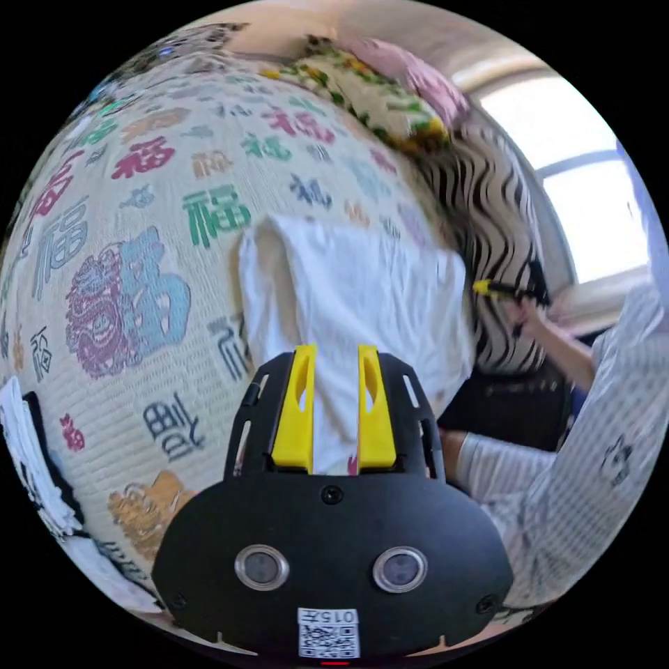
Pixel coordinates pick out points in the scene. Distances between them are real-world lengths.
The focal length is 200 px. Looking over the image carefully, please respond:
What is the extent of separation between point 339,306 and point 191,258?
0.718ft

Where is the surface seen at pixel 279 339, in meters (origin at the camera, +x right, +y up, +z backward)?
(-0.076, 0.002, -0.242)

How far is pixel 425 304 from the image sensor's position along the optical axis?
16.61 inches

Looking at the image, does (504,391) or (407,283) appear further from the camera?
(504,391)

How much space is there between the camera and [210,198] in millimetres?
209

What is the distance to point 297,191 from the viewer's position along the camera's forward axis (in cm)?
28.7

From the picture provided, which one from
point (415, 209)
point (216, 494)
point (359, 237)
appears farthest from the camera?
point (415, 209)

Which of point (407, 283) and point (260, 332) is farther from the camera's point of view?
point (407, 283)

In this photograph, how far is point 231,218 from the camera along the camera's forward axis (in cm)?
22.6

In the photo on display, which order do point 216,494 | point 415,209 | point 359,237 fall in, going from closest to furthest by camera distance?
point 216,494
point 359,237
point 415,209

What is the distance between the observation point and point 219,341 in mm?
208

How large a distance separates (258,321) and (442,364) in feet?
1.34

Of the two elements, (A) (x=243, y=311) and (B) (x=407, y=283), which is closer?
(A) (x=243, y=311)

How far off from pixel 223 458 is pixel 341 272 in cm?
30.9

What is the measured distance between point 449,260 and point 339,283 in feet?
1.36

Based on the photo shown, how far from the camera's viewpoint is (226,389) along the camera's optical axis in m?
0.21

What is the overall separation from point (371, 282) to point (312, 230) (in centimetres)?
13.4

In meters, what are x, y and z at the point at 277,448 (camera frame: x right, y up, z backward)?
(-0.023, -0.039, -0.063)

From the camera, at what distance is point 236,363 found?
21.6 centimetres

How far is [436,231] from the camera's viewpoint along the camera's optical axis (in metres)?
0.61

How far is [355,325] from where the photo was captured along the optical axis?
304mm

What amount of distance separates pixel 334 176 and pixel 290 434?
491mm

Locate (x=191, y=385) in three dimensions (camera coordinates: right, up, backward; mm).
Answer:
(-169, -51, -184)
